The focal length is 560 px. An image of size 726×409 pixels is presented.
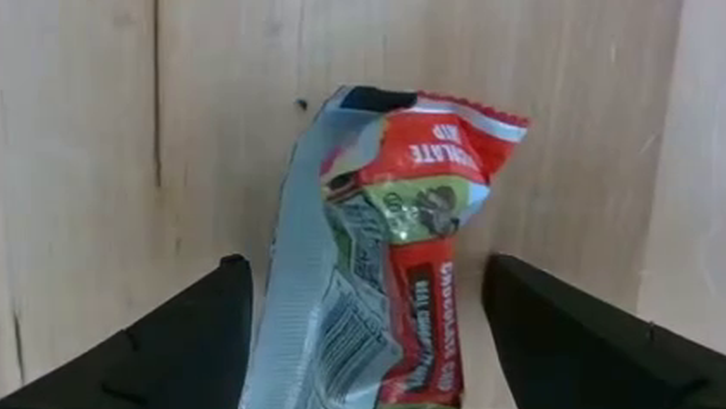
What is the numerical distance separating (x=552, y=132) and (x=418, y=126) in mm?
32

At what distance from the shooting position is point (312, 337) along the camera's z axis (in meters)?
0.095

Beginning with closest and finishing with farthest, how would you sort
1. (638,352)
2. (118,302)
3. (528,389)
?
(638,352) < (528,389) < (118,302)

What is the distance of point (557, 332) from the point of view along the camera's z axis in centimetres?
8.4

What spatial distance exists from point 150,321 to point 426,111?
4.9cm

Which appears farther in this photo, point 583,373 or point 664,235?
point 664,235

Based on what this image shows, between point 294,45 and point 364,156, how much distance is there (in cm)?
3.2

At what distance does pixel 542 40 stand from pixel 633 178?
30 millimetres

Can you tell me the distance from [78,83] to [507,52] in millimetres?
79

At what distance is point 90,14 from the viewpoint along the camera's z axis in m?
0.100

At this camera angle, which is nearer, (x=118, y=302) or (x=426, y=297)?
(x=426, y=297)

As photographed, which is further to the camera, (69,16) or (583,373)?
(69,16)

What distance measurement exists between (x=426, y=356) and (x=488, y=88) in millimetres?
47

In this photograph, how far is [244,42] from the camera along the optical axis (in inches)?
3.93

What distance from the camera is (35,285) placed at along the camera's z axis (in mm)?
114

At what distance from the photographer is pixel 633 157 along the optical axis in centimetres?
10.1

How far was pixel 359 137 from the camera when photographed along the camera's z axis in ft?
0.276

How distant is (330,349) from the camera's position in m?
0.092

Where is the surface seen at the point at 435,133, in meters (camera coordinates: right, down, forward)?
(0.010, -0.010, 0.082)

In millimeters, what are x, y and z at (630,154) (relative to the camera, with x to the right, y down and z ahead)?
(47, -9, 101)

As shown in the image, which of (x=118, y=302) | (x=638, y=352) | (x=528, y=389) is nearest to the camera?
(x=638, y=352)

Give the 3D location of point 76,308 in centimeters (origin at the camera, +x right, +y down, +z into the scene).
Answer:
(-6.0, 2.2, 11.5)

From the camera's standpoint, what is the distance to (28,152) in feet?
0.351
